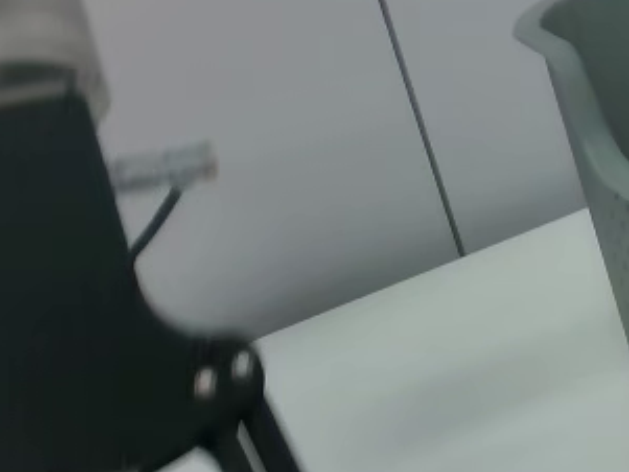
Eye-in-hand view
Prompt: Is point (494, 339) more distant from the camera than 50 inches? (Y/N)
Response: N

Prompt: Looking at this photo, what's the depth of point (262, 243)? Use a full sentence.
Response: Measured from the camera, point (262, 243) is 30.4 inches away.

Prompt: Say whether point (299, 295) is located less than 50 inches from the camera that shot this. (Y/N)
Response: Y

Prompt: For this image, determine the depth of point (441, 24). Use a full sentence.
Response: Judging by eye, point (441, 24) is 29.5 inches from the camera.

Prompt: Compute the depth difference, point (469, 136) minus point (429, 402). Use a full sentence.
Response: From the viewpoint, point (469, 136) is farther than point (429, 402) by approximately 6.2 inches.

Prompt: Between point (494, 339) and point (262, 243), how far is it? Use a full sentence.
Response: The distance separating point (262, 243) and point (494, 339) is roughly 7.1 inches.

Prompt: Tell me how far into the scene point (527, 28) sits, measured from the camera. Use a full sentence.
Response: From the viewpoint of this photo, point (527, 28) is 17.3 inches away.

